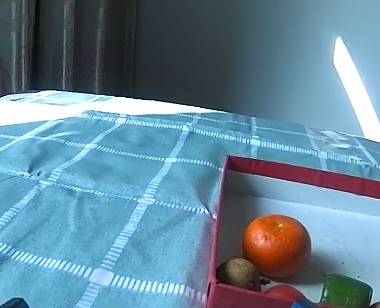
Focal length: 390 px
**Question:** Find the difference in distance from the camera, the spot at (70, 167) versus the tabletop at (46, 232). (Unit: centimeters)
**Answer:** 10.1cm.

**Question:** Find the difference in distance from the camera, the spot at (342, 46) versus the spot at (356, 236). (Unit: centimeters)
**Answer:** 77.1cm.

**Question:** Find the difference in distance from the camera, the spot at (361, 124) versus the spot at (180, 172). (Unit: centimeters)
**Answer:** 72.2cm.

